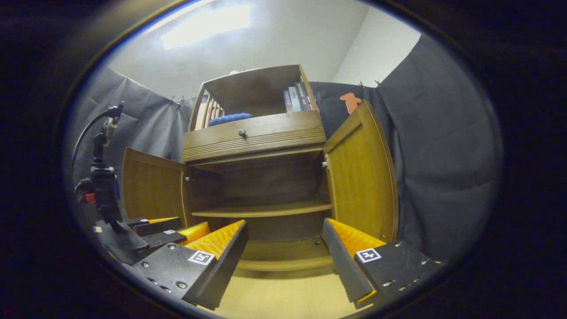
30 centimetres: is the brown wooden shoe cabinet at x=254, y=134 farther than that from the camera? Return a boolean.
true

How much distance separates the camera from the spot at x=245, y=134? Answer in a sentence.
Looking through the camera, the spot at x=245, y=134 is about 46.2 centimetres away.

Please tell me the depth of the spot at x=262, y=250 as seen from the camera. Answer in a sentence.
The range from the camera to the spot at x=262, y=250 is 61.1 centimetres.

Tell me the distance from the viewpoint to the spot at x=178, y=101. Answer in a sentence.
The distance between the lens and the spot at x=178, y=101 is 90.1 centimetres.

